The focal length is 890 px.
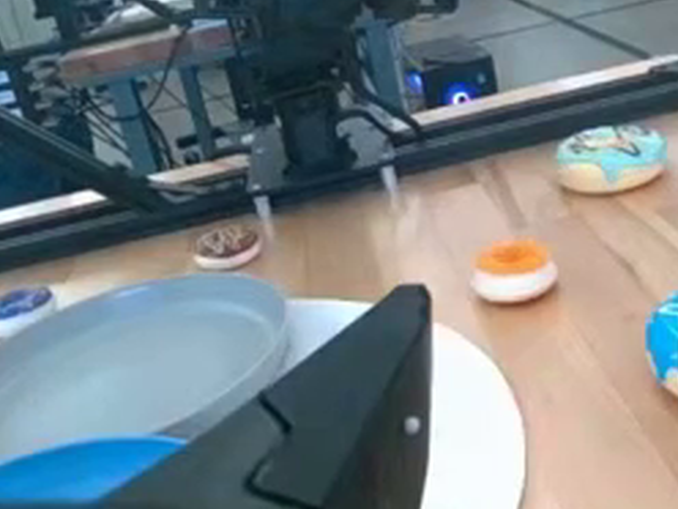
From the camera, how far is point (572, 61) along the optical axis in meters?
3.37

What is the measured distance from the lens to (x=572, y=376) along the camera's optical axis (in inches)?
16.76

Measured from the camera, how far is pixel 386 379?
0.08 m

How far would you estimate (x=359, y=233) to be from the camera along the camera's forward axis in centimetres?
66.0

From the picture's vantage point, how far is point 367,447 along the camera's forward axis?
77mm

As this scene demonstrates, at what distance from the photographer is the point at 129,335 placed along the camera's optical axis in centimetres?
57.5

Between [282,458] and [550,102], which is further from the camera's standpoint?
[550,102]

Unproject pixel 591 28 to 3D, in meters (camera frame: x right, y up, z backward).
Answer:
(1.154, 1.029, -3.894)

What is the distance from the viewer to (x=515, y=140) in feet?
2.49

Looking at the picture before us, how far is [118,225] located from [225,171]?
11.5cm

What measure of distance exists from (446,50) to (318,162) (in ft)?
7.70

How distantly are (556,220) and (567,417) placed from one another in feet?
0.75

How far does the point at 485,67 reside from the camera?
2.77 metres

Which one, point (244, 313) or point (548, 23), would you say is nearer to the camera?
point (244, 313)

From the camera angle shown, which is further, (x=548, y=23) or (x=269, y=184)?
(x=548, y=23)

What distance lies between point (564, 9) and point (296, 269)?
3947 millimetres

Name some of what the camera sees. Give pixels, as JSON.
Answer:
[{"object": "blue donut", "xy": [671, 340]}]

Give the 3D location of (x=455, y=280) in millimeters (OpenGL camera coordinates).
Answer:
(74, -16, -555)
